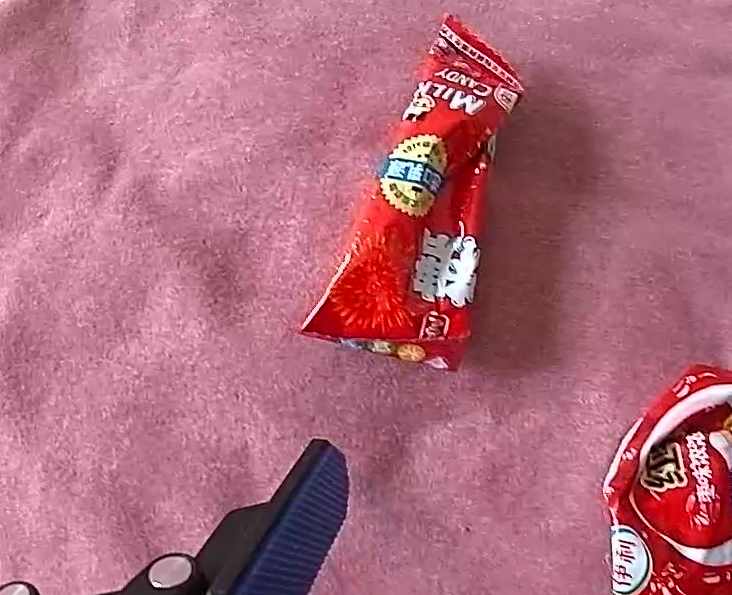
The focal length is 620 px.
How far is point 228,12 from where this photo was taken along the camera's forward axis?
0.20 metres

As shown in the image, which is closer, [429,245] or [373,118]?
[429,245]

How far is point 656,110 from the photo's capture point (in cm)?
20.7

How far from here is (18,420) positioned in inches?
6.93

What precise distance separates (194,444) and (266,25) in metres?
0.14

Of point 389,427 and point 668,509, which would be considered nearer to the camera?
point 668,509

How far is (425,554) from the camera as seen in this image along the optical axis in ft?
0.59

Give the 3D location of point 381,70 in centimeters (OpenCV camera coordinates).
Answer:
(0.3, -7.7, 20.2)

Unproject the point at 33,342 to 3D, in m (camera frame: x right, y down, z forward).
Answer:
(-0.111, 0.014, 0.180)

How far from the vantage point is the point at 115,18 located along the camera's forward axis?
19.9 cm

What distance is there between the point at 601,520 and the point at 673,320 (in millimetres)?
75

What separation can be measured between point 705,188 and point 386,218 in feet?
0.42

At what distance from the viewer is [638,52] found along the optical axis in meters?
0.21

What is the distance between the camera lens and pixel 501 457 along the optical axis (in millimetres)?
186

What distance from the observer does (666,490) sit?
159 mm

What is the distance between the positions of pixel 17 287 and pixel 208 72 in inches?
3.77
